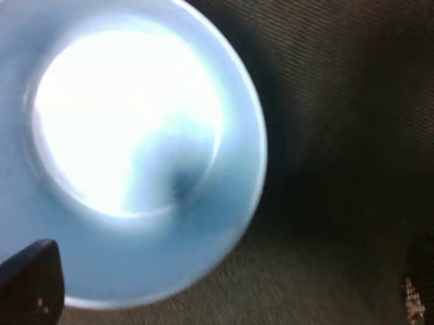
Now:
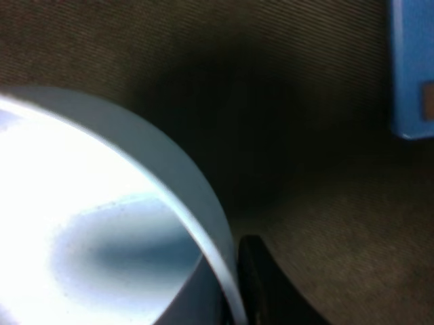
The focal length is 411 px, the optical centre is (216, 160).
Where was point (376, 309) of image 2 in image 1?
out of view
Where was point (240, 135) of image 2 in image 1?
[341, 170]
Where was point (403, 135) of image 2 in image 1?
out of view
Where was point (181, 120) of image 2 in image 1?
[276, 149]
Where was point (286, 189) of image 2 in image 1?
[384, 236]
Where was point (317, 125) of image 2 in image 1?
[428, 165]
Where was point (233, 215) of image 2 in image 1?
[321, 262]
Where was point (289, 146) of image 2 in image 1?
[395, 186]
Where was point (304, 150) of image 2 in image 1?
[410, 192]
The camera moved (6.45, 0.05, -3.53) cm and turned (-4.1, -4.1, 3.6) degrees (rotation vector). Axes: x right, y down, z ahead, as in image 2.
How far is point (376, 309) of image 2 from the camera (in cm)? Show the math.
Same point in image 1: out of view, so can't triangulate
Depth by eye ≈ 27.8 cm
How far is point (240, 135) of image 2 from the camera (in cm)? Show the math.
Same point in image 1: (341, 170)
Lens distortion: small
Without the rotation = (341, 170) rotated by (4.1, 4.1, -3.6) degrees = (374, 131)
Shift in x = 374 - 240 = 134 px
Pixels from centre = 374 - 216 = 158 px
Depth = (focal length · move right - pixels from centre · move ahead) / shift = (411 · 6.45 - 158 · (-3.53)) / 134 = (2650.95 - (-557.74)) / 134 = 3208.69 / 134 = 23.9 cm
